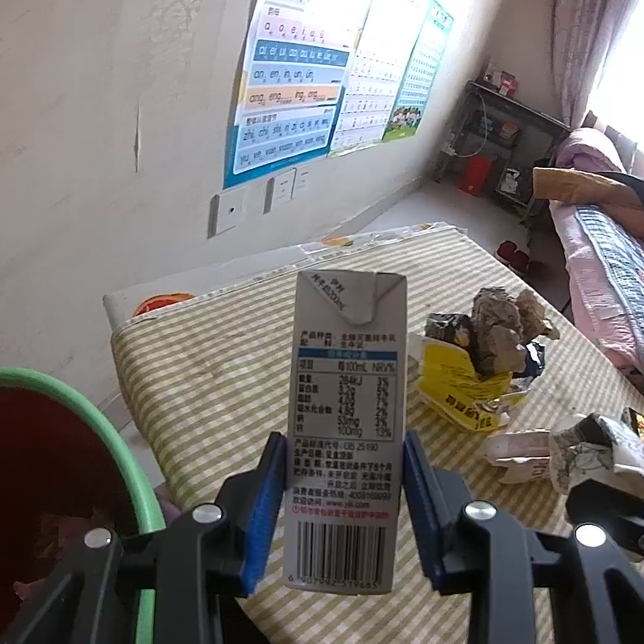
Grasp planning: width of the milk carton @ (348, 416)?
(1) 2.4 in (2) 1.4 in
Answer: 2
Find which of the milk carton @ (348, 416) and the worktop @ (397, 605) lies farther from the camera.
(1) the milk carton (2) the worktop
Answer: 2
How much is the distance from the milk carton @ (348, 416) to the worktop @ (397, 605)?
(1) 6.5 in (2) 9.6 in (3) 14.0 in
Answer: 1
